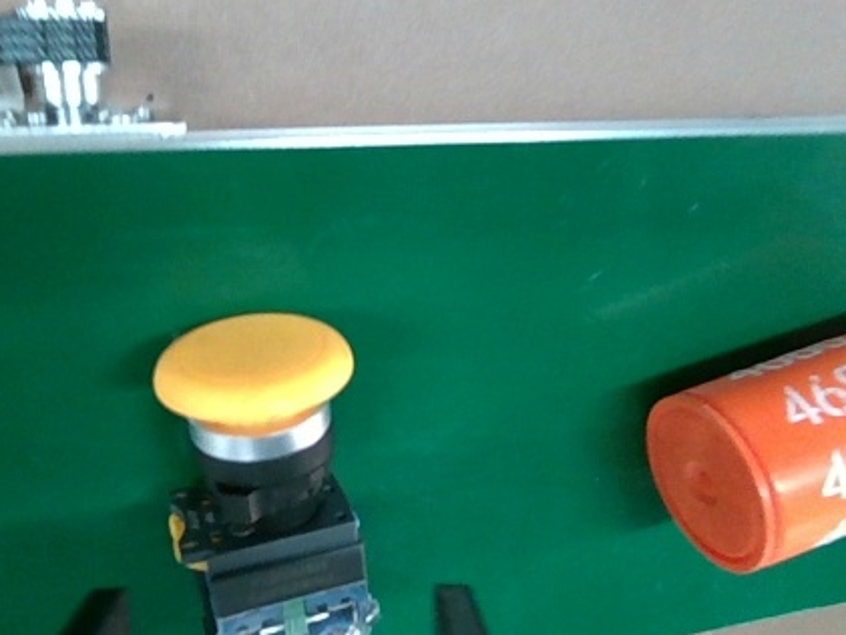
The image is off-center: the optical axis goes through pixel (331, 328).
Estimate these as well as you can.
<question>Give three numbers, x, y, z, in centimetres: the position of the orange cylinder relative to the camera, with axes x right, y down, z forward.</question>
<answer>(10.7, 2.6, 17.2)</answer>
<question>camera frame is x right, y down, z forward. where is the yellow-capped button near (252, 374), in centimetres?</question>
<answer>(-1.5, 0.9, 15.2)</answer>
